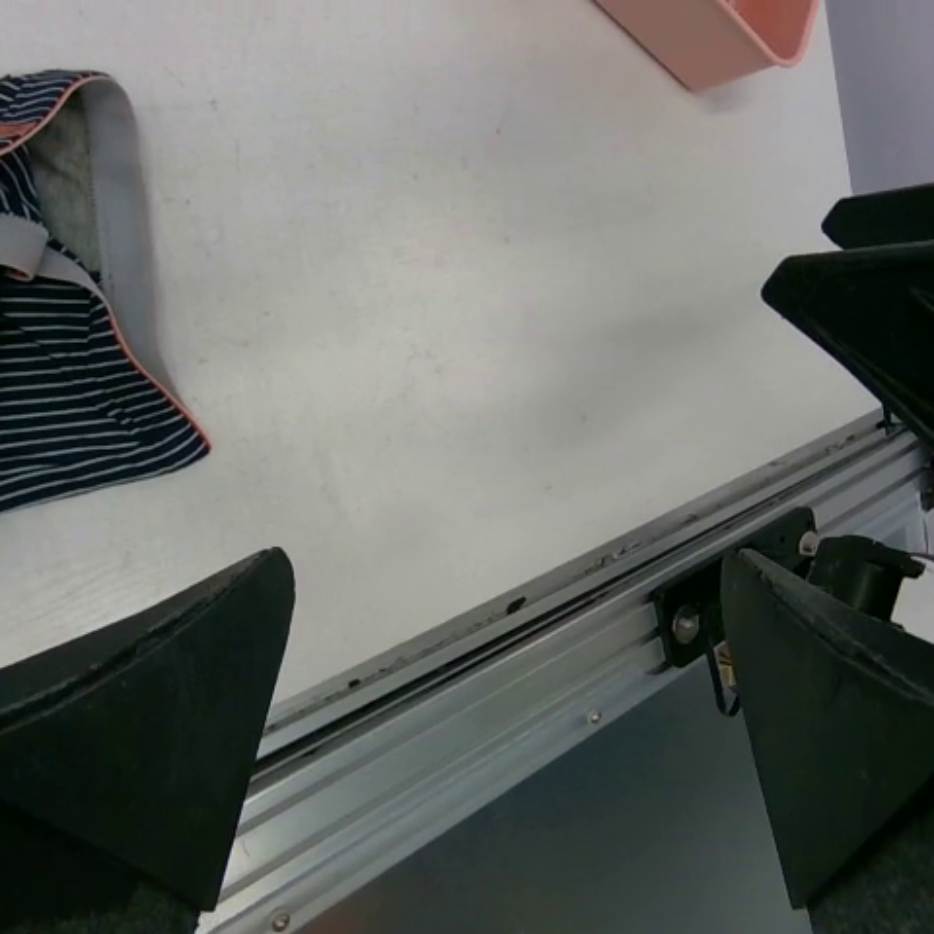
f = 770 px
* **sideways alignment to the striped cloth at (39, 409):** Left by 224 mm
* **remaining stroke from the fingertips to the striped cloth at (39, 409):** 158 mm
